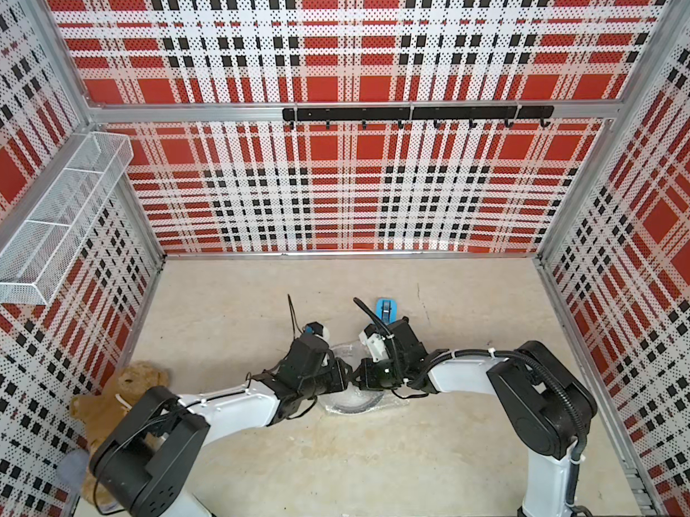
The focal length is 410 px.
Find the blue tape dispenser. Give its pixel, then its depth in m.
(386, 310), 1.049 m
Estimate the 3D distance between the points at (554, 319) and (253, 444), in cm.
83.0
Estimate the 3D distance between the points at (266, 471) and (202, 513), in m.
0.232
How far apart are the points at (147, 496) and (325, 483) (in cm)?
47.0
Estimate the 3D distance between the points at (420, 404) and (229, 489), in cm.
44.7
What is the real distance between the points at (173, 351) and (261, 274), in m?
0.318
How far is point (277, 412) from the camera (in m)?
0.653
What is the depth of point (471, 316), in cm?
110.4
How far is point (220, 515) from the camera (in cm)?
79.2
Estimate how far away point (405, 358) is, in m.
0.788
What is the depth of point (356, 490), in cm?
82.4
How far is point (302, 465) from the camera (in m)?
0.856
